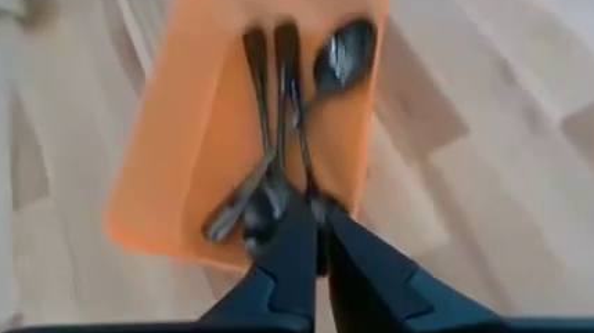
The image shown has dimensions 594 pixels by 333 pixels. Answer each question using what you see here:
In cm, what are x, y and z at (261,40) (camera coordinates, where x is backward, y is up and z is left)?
(-31.6, 9.0, 2.6)

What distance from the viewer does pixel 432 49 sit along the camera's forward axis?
11.62 inches

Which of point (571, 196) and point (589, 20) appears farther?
point (589, 20)

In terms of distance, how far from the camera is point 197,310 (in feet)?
0.890

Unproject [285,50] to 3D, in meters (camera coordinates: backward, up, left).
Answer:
(-0.307, 0.081, 0.008)

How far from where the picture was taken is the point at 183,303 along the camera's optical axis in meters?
0.274

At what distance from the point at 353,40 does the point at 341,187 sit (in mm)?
94

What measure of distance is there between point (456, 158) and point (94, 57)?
0.278 meters

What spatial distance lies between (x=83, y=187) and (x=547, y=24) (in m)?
0.329

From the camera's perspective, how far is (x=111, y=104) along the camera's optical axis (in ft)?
1.079

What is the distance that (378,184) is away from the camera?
0.274 meters

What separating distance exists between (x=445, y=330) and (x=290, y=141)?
241 mm

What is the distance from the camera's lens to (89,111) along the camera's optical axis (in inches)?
13.03

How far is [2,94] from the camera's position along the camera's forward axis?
1.157 feet

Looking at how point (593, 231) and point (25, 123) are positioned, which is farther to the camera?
point (25, 123)

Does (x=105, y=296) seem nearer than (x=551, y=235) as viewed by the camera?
No

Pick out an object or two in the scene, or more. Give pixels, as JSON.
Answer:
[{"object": "orange tray", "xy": [169, 137]}]

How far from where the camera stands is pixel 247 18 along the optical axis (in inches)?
12.56
